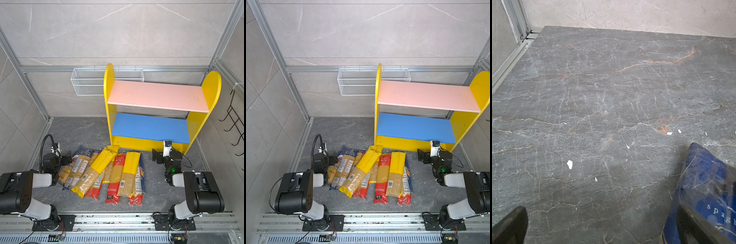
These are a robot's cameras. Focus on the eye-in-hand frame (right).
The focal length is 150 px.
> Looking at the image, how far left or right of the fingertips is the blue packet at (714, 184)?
I'd say 0.098m to the right.
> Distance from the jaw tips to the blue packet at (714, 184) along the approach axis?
About 0.035m.
